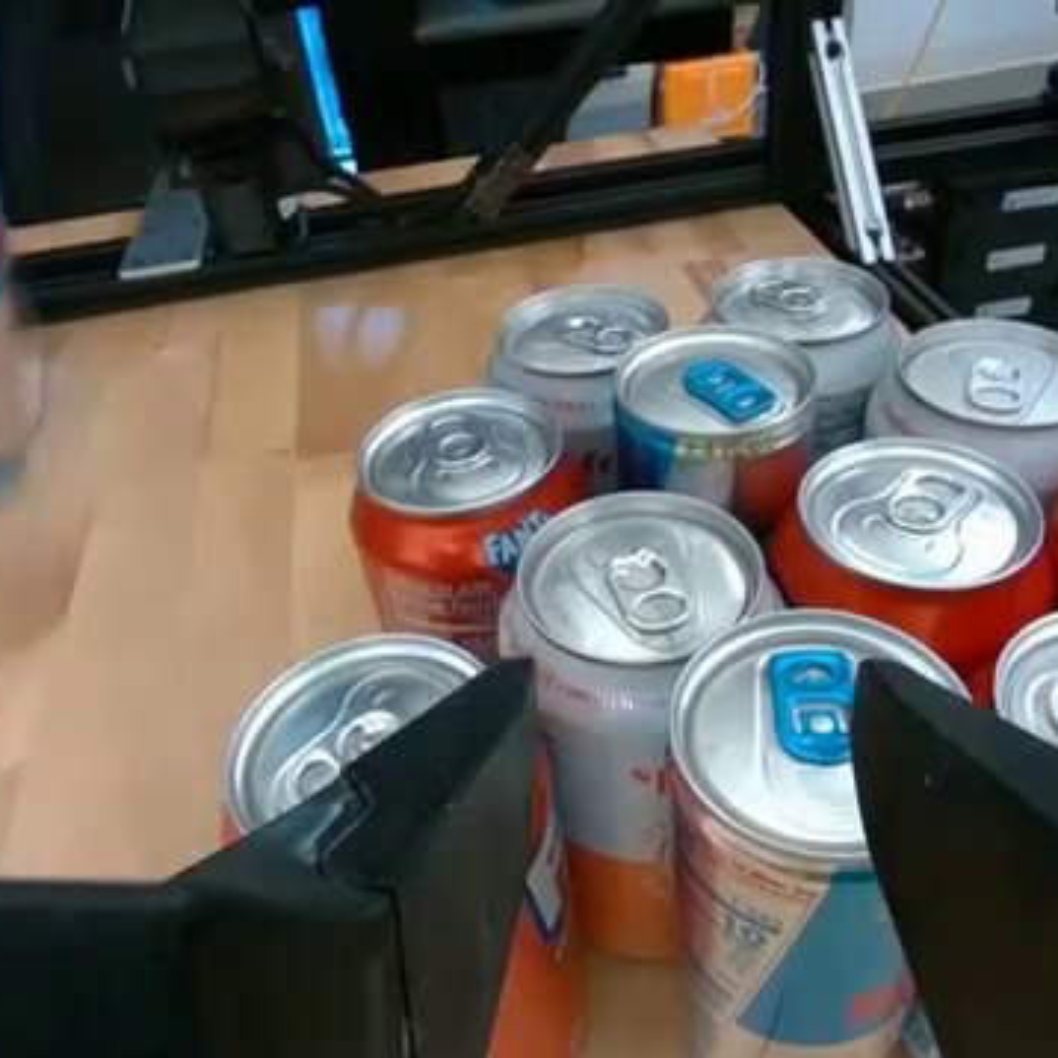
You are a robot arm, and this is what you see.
Would a 7.6 cm slot accommodate the blue-tab can seen at x=710, y=382 widthwise? Format: JSON
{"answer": true}
